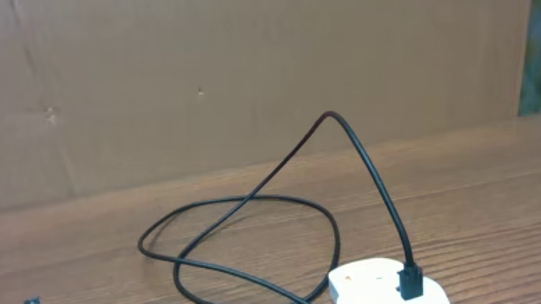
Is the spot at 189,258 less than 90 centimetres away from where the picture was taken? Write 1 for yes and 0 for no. 1
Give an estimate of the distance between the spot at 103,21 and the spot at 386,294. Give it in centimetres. 45.7 centimetres
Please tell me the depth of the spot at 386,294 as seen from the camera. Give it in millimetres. 280 millimetres
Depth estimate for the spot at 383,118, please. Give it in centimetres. 64.2 centimetres
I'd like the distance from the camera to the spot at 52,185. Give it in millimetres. 608 millimetres
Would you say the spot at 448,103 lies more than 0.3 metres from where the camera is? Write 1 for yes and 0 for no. 1
